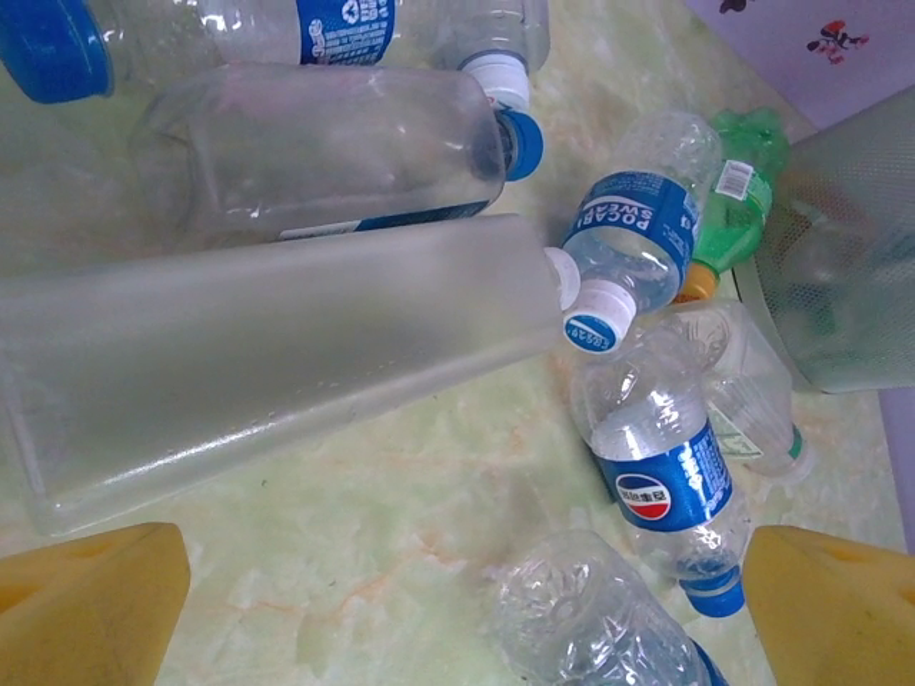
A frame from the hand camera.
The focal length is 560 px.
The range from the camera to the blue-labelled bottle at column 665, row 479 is 0.253 meters.
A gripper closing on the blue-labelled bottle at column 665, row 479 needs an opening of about 0.052 meters.
